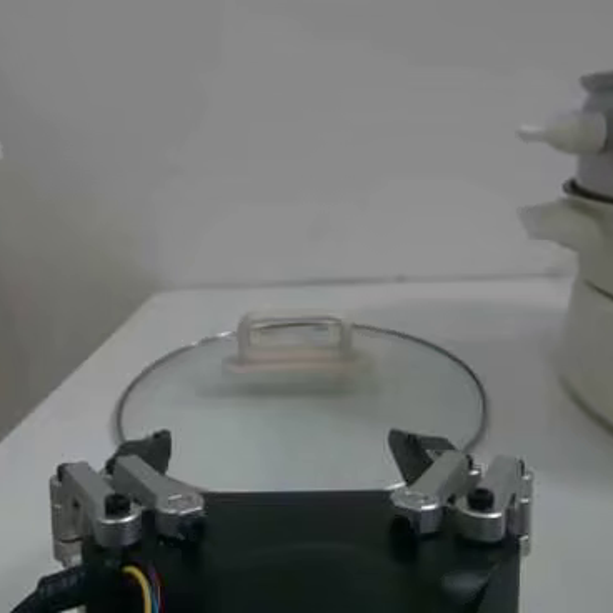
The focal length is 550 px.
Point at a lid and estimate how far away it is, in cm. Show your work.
Pixel: (279, 400)
Opposite edges: (119, 403), (485, 403)
Size in the image = 485 - 119 = 366 px
Real size ≈ 28.3 cm
Depth = focal length · real size / size in the image = 550 · 28.3 / 366 = 42.5 cm
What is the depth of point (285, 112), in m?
0.666
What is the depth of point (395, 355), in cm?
48.8
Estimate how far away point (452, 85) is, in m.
0.627
